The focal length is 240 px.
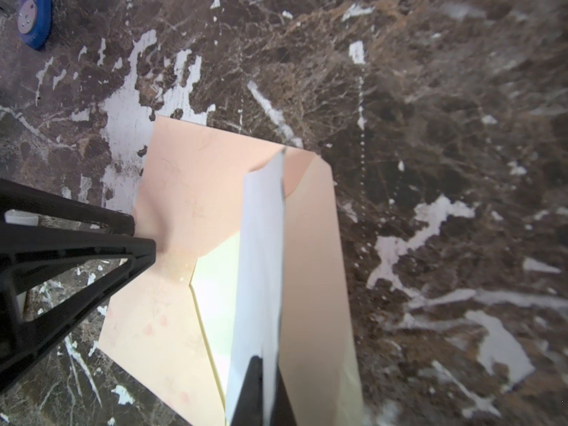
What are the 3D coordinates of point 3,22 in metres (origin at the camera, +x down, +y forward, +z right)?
(-0.185, 0.220, -0.290)

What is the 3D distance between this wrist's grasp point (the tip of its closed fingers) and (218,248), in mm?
59

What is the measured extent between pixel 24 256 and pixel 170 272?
0.240ft

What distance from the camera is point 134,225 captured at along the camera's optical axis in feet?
0.501

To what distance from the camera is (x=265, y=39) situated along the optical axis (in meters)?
0.134

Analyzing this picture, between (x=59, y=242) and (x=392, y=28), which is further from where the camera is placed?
(x=392, y=28)

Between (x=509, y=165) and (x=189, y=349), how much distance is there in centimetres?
17.7

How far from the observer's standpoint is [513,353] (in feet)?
0.326

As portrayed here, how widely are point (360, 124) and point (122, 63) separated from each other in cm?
17.6

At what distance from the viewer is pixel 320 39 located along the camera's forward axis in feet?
0.411

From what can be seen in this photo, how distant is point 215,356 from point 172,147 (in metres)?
0.123

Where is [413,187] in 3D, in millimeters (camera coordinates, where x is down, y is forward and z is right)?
(-11, 111, 56)

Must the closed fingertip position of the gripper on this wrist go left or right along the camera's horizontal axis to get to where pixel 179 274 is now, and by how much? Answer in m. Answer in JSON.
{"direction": "left", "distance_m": 0.055}

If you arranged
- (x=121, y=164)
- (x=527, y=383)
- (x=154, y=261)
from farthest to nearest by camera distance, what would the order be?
(x=121, y=164) → (x=154, y=261) → (x=527, y=383)

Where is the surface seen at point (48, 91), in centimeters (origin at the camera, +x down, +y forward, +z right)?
(-10.1, 19.2, -20.9)

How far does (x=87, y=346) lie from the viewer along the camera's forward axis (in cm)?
16.6

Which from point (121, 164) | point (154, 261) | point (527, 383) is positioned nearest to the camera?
point (527, 383)

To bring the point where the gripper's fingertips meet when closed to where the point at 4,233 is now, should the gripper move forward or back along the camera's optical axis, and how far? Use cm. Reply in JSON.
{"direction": "back", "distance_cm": 1.9}

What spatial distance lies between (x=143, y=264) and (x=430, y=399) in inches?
5.92

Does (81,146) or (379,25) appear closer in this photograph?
(379,25)

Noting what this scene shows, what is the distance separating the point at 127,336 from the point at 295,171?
0.152 m

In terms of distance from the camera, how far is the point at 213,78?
0.143 meters

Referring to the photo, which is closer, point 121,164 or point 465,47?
point 465,47

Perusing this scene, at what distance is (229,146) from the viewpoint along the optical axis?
5.41 inches

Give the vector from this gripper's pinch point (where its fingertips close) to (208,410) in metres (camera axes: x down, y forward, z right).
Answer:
(0.056, 0.040, -0.034)

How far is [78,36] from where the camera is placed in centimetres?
18.3

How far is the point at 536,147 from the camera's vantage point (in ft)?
0.328
